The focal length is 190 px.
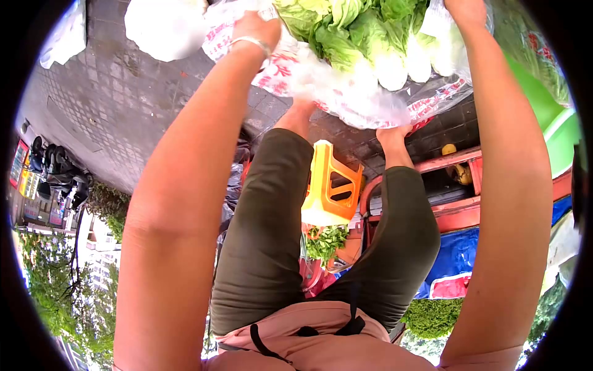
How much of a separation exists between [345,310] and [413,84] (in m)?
0.569

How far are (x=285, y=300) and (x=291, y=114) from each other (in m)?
0.396

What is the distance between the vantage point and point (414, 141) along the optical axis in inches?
25.56

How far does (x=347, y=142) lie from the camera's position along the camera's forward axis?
2.451ft

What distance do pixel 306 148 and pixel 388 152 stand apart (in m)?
0.283

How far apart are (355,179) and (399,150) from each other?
35.8cm

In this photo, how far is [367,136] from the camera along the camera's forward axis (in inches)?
27.80

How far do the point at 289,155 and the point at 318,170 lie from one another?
0.394 m

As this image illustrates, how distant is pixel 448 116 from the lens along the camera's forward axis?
489mm

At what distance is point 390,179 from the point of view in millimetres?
430

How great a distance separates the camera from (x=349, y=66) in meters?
0.377

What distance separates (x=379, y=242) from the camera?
36.2 cm

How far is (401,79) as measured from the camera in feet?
1.273

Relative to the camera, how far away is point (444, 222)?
48.2cm

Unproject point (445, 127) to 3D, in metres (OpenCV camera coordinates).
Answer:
(0.557, -0.228, 0.528)

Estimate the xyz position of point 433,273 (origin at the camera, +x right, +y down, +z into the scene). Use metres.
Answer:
(0.434, 0.276, 0.447)

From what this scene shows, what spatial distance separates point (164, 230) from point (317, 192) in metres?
0.634

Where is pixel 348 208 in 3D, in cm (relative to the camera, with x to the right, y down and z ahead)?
(21.2, 8.8, 77.7)
